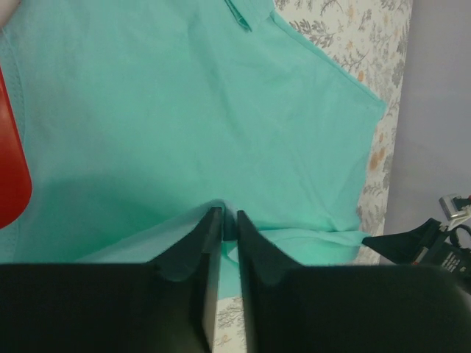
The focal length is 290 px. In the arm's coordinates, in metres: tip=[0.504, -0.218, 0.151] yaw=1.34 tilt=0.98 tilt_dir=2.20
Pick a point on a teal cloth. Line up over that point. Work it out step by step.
Teal cloth: at (163, 108)
Going straight down, the gripper lands at: (227, 214)
Gap right in the picture ≈ 0.042 m (as if seen from straight overhead; perspective puts the point's pixel left of the landing spot)
Gap up in the picture ≈ 0.058 m
Picture right, in the arm's axes = (cos(yaw), sin(yaw)) = (cos(1.34), sin(1.34)) = (0.229, 0.973)
Picture up, in the arm's axes = (-sin(yaw), cos(yaw)) = (-0.973, 0.229)
Move = gap right × picture right + gap up × picture up = 0.042 × (0.229, 0.973) + 0.058 × (-0.973, 0.229) = (-0.047, 0.054) m
New position = tip + move = (0.504, -0.218) + (-0.047, 0.054) = (0.457, -0.164) m
Length of the move = √((-0.047)² + 0.054²) = 0.072 m
Already lined up (within 0.02 m)? 0.072 ≥ 0.02, so no
